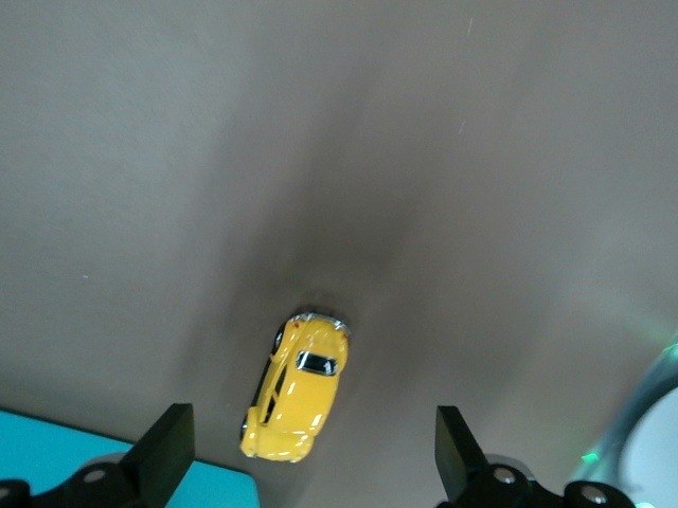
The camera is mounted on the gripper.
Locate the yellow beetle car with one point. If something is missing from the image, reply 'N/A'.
(295, 387)
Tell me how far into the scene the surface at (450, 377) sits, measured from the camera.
30.4 cm, roughly.
